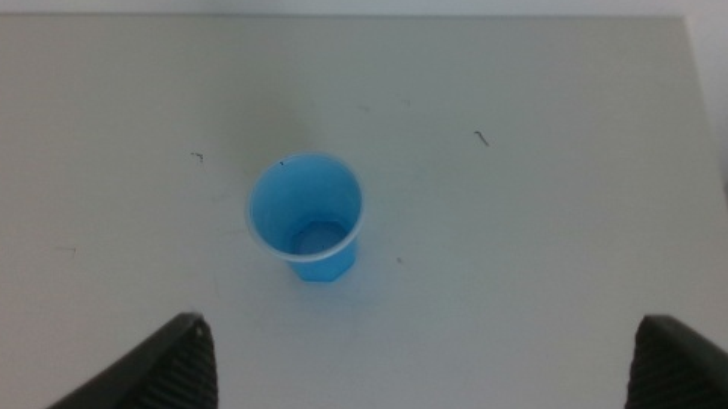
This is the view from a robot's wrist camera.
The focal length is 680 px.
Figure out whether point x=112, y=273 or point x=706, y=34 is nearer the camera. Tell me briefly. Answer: Comparing point x=706, y=34 and point x=112, y=273, the smaller distance from the camera belongs to point x=112, y=273.
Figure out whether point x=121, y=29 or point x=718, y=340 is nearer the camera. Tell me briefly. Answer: Comparing point x=718, y=340 and point x=121, y=29, the smaller distance from the camera belongs to point x=718, y=340.
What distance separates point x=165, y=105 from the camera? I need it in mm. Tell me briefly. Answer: From where the picture was taken, point x=165, y=105 is about 543 mm away.
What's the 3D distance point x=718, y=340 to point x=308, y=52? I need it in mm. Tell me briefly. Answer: A straight line from point x=718, y=340 to point x=308, y=52 would be 365 mm long.
